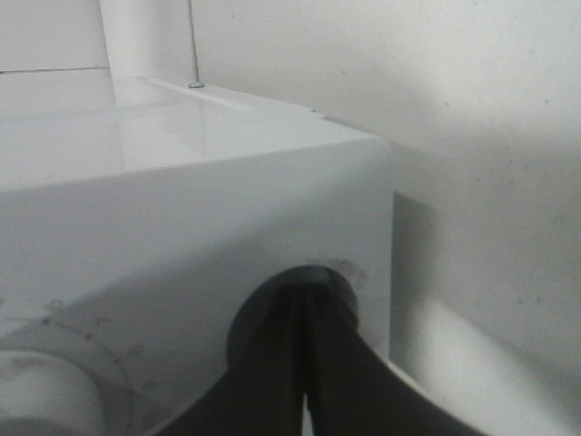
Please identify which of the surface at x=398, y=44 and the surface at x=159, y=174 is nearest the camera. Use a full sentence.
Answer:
Out of the surface at x=398, y=44 and the surface at x=159, y=174, closest to the camera is the surface at x=159, y=174.
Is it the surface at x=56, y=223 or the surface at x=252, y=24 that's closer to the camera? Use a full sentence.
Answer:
Between the surface at x=252, y=24 and the surface at x=56, y=223, the nearer to the camera turns out to be the surface at x=56, y=223.
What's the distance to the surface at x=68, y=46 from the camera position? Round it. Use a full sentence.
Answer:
The surface at x=68, y=46 sits 75 cm from the camera.
